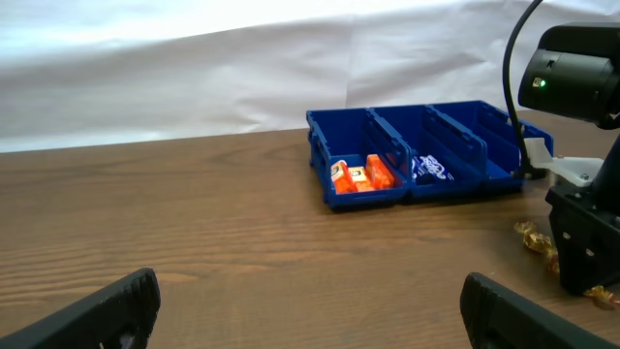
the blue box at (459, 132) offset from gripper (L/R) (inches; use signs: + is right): 7.4
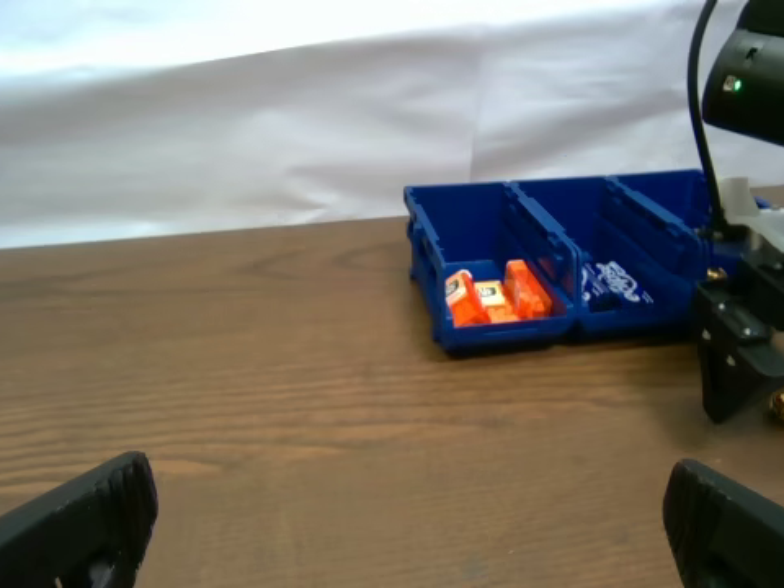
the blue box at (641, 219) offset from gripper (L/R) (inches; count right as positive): 7.1
